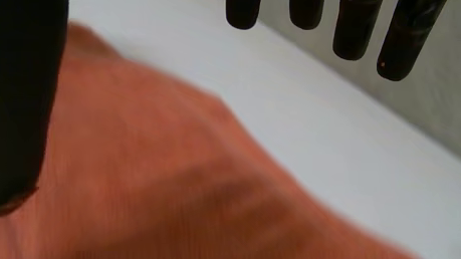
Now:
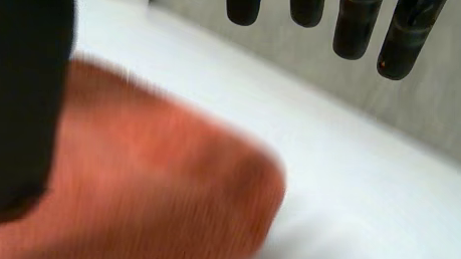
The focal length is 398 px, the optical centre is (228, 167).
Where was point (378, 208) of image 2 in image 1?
[347, 182]
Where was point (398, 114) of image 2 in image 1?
[389, 91]
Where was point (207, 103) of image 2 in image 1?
[194, 66]
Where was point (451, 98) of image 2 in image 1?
[443, 79]
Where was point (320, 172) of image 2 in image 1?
[296, 143]
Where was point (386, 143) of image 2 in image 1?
[372, 118]
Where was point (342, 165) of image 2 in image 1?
[321, 138]
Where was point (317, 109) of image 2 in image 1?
[308, 80]
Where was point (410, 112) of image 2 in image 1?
[401, 90]
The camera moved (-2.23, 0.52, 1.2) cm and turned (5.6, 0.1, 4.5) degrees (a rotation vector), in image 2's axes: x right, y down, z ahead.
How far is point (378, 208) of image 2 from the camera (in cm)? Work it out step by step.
Match in image 1: (347, 182)
Lens distortion: small
Corrected for the turn = (347, 182) rotated by (-5.6, -0.1, -4.5) degrees = (349, 212)
Disparity in x = 349 − 378 = -29 px
Pixels from centre = 349 − 228 = 121 px
Depth = (focal length × move right − pixels from centre × move ahead) ÷ disparity = (398 × (-2.23) − 121 × 1.2) ÷ (-29) = (-887.54 − 145.2) ÷ (-29) = -1032.74 ÷ (-29) = 35.6 cm
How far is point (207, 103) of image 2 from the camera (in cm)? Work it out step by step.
Match in image 1: (194, 66)
Lens distortion: small
Corrected for the turn = (194, 66) rotated by (-5.6, -0.1, -4.5) degrees = (188, 109)
Disparity in x = 188 − 207 = -19 px
Pixels from centre = 188 − 228 = -40 px
Depth = (focal length × move right − pixels from centre × move ahead) ÷ disparity = (398 × (-2.23) − (-40) × 1.2) ÷ (-19) = (-887.54 − (-48)) ÷ (-19) = -839.54 ÷ (-19) = 44.2 cm
